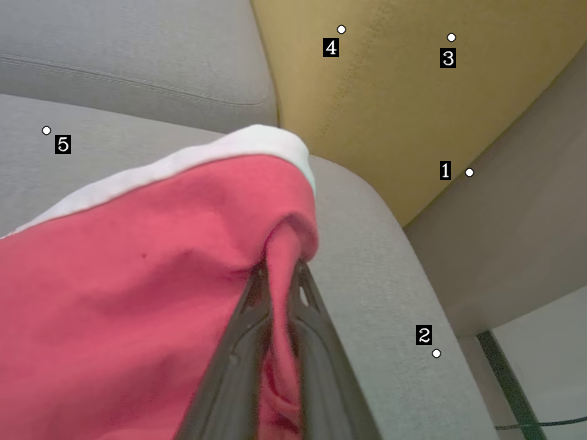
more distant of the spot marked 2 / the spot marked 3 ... The spot marked 3
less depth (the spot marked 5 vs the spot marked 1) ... The spot marked 5
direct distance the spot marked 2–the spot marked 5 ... 0.36 m
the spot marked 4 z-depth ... 0.40 m
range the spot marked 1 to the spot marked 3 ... 0.27 m
